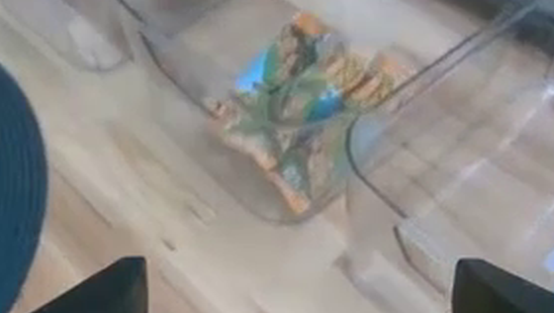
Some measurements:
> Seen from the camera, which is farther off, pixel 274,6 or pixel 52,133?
pixel 274,6
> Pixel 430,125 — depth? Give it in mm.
451 millimetres
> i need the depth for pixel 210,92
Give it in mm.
446 millimetres
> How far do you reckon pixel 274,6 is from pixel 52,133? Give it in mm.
203 millimetres
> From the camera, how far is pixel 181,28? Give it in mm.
501 millimetres
